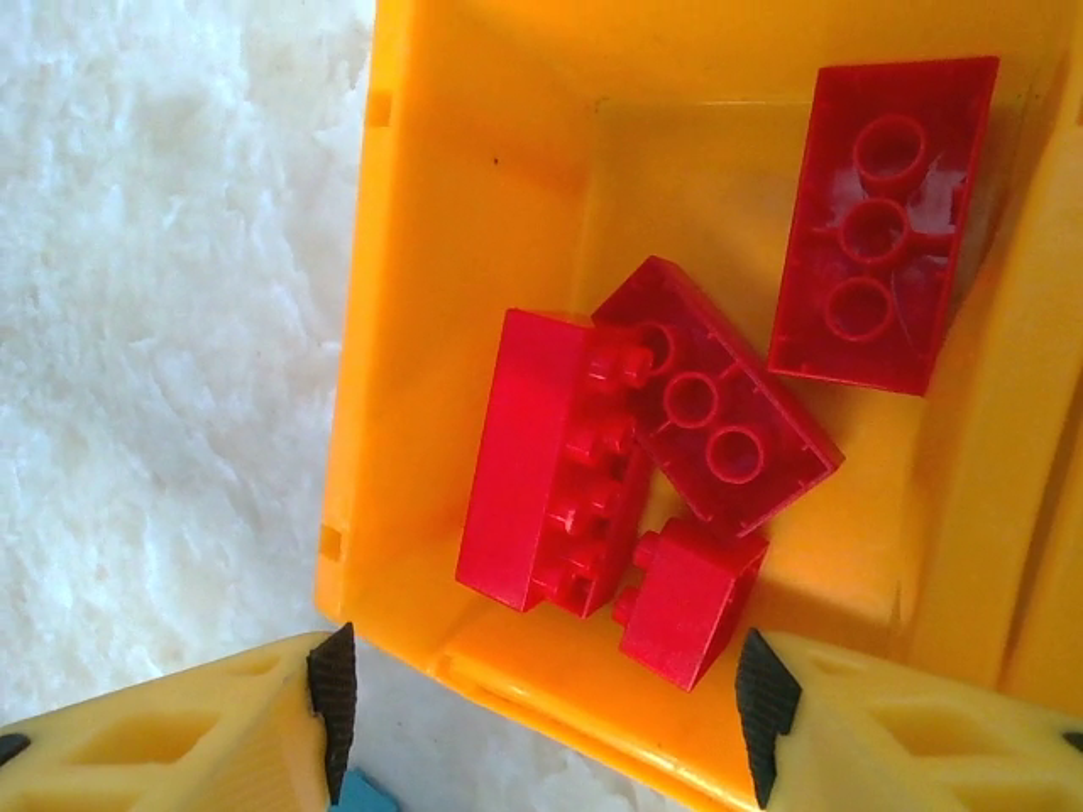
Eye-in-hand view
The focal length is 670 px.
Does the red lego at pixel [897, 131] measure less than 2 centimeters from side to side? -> no
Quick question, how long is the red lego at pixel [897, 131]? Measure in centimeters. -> 6.2
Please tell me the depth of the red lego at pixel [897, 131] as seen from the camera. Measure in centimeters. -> 13.0
